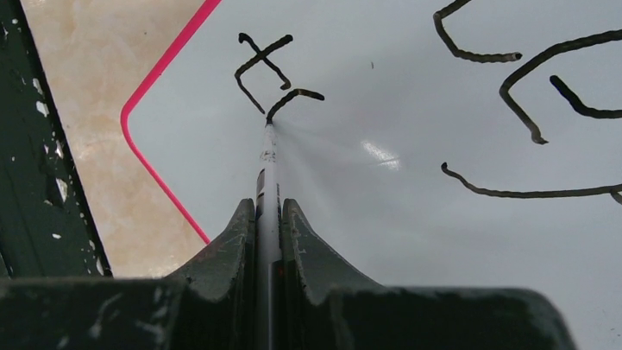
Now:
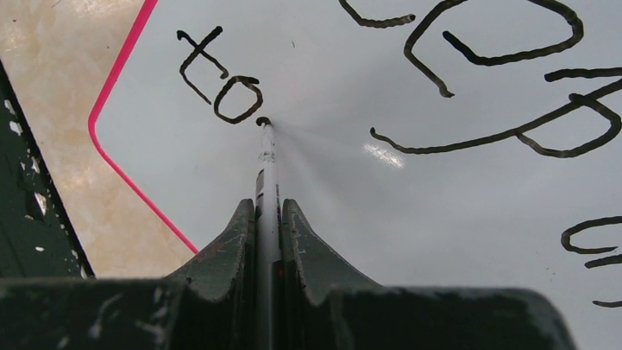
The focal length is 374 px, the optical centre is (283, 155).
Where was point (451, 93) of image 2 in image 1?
[545, 140]
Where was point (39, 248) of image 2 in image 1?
[56, 235]
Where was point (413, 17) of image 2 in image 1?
[519, 56]
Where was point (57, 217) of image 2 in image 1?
[77, 205]
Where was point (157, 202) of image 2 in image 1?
[185, 202]
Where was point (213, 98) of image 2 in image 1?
[268, 107]
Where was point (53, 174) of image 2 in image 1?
[77, 160]
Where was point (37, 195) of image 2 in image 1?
[58, 181]
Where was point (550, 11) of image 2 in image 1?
out of view
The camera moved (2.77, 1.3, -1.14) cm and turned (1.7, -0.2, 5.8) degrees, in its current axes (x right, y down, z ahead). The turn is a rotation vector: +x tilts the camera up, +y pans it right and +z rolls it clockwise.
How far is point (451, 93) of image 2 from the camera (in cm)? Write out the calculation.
Same point in image 1: (545, 140)
Lens distortion: small
Without the rotation = (545, 140) rotated by (-1.7, 0.2, -5.8) degrees = (544, 125)
Disparity in x = 544 - 451 = 93 px
Pixels from centre = 544 - 283 = 261 px
Depth = (focal length * move right - pixels from centre * move ahead) / disparity = (374 * 2.77 - 261 * (-1.14)) / 93 = (1035.98 - (-297.54)) / 93 = 1333.52 / 93 = 14.3 cm
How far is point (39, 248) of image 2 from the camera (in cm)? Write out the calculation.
Same point in image 1: (56, 235)
Lens distortion: small
Without the rotation = (56, 235) rotated by (-1.7, 0.2, -5.8) degrees = (66, 269)
Disparity in x = 66 - 39 = 27 px
Pixels from centre = 66 - 283 = -217 px
Depth = (focal length * move right - pixels from centre * move ahead) / disparity = (374 * 2.77 - (-217) * (-1.14)) / 27 = (1035.98 - 247.38) / 27 = 788.6 / 27 = 29.2 cm
